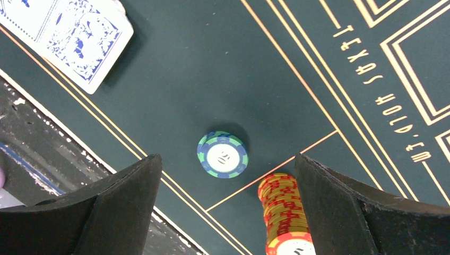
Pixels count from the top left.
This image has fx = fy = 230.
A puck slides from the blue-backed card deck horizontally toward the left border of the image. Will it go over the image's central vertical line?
no
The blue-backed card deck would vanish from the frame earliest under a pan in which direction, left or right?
right
